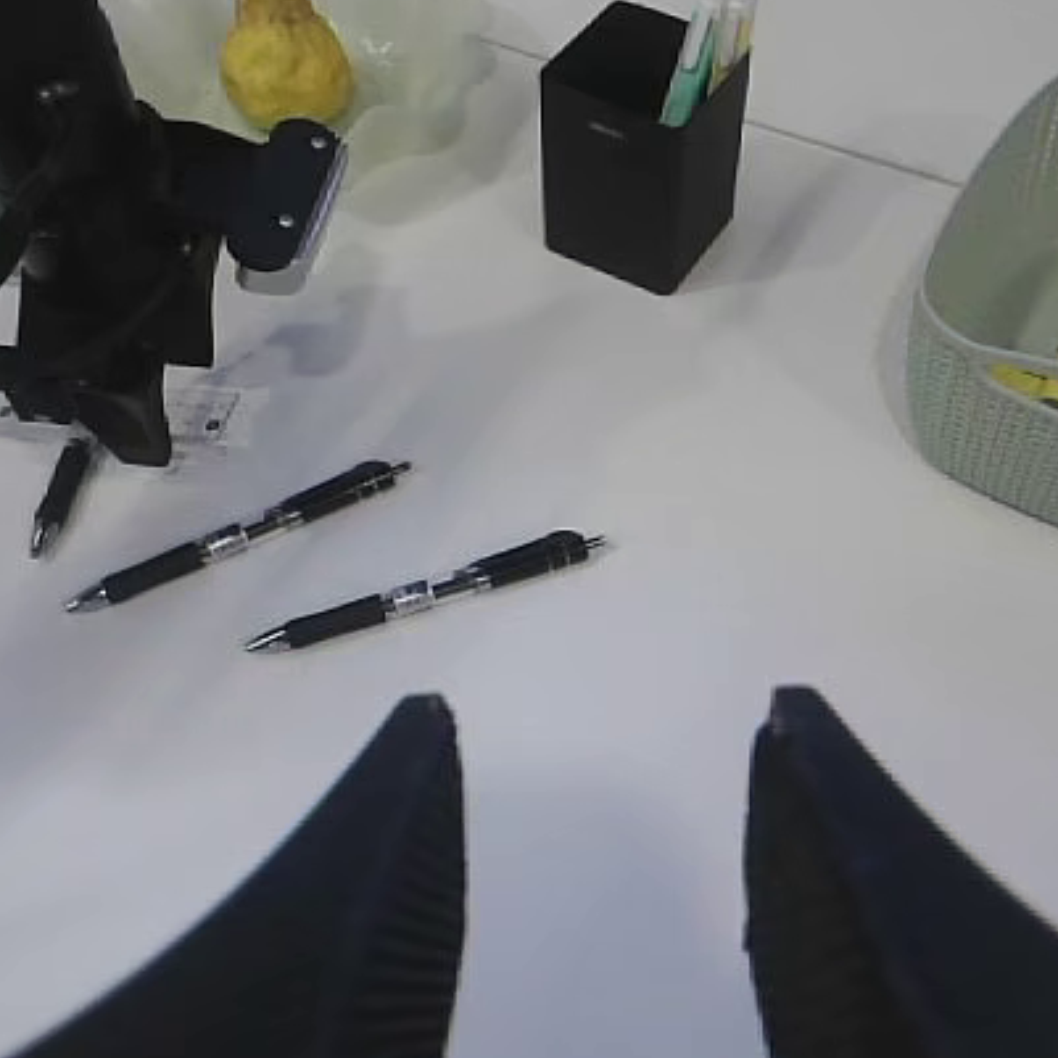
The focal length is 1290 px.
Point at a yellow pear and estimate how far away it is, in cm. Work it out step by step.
Pixel: (280, 56)
Edges: (222, 67), (317, 15)
Size in the image = √((317 − 222)² + (67 − 15)²) = 108 px
Actual size ≈ 5.7 cm
Depth = focal length × actual size / size in the image = 1290 × 5.7 / 108 = 68.1 cm
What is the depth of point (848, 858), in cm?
8.7
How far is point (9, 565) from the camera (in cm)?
53.6
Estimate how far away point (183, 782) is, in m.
0.475
